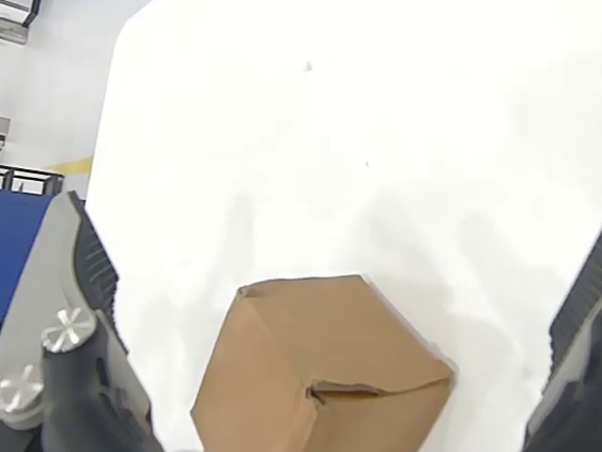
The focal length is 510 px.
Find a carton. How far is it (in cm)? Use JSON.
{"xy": [321, 379], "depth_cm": 20.8}
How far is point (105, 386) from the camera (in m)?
0.076
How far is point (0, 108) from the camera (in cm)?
559.2
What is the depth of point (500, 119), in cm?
25.1
